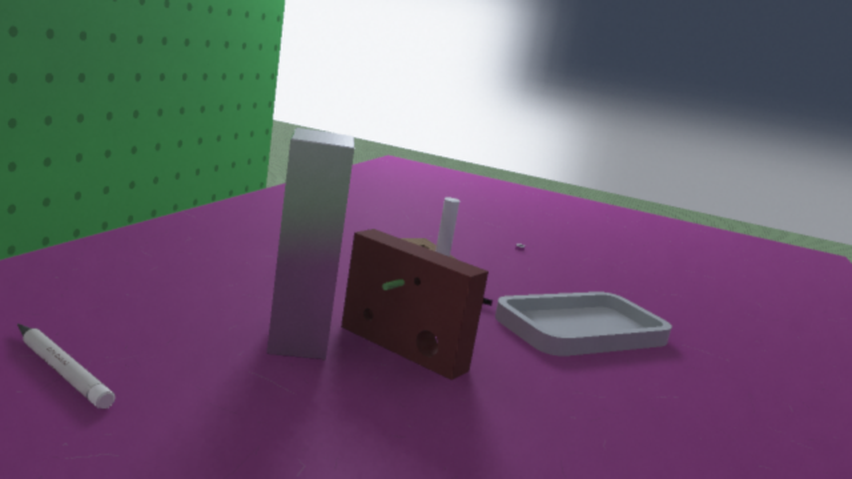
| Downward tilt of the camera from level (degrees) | 16 |
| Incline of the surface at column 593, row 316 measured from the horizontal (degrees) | 0 |
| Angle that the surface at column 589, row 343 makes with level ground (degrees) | 89 |
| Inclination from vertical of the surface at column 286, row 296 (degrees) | 0 |
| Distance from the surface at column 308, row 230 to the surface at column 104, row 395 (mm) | 152 |
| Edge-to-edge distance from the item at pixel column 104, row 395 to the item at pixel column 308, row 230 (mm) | 110 |
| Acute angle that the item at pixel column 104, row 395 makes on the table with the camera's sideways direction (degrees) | 41 |
